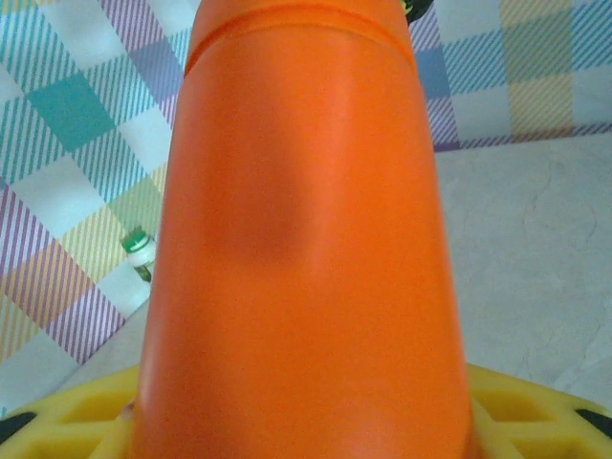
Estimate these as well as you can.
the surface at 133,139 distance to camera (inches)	24.2
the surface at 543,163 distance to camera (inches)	20.6
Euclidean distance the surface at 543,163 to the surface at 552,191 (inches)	3.0
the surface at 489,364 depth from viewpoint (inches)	12.5
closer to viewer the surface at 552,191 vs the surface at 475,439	surface at 475,439
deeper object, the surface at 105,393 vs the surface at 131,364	surface at 131,364
